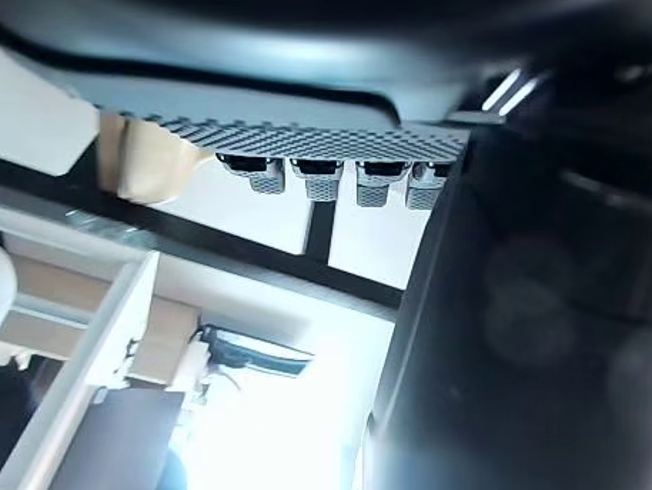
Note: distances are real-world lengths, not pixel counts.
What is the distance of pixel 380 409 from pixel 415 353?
17 mm

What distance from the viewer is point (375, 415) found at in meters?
0.08

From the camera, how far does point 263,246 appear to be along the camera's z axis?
1.184 ft

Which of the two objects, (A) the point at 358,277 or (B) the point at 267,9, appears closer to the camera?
(B) the point at 267,9

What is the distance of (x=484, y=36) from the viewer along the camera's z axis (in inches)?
1.63

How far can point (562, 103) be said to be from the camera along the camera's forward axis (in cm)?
4.6

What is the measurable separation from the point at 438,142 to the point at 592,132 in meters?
0.02

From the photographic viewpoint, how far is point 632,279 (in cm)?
4.6

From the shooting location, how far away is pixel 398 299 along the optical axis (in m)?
0.38

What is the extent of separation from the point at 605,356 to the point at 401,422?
0.093ft

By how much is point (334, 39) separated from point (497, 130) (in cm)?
2.5

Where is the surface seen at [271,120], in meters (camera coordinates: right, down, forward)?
(-0.008, -0.019, 0.066)

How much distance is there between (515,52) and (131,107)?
0.05 metres

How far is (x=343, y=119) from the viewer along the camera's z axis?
2.38 inches

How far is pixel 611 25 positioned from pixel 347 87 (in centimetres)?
2.8

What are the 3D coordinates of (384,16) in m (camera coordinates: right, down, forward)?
(0.006, -0.023, 0.042)

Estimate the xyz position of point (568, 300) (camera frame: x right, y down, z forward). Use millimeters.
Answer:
(29, 7, 49)

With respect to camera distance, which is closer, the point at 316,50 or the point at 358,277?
the point at 316,50

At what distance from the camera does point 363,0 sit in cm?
4.1

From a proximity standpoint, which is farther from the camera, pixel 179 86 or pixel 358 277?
pixel 358 277

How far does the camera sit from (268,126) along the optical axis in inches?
2.72
